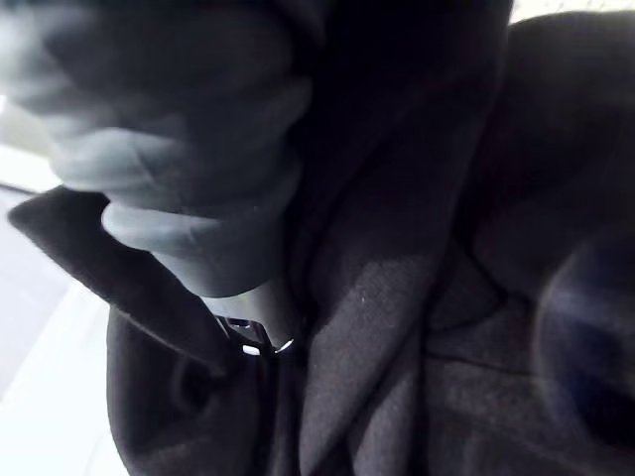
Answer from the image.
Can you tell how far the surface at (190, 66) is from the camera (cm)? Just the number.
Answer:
7.6
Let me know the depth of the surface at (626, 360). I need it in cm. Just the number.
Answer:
8.5
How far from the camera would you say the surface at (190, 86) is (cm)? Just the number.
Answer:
7.9
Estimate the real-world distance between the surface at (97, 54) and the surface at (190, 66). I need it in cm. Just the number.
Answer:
2.0
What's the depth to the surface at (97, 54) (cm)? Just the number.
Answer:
6.4
